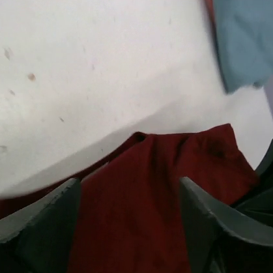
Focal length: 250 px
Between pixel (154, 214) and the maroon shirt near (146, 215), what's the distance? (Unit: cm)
1.2cm.
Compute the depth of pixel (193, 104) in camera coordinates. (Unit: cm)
38.4cm.
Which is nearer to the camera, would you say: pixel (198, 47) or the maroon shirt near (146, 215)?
The maroon shirt near (146, 215).
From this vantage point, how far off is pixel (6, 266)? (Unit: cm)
6.6cm.
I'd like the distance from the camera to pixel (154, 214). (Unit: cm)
27.0cm.
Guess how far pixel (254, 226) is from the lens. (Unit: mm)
78mm.
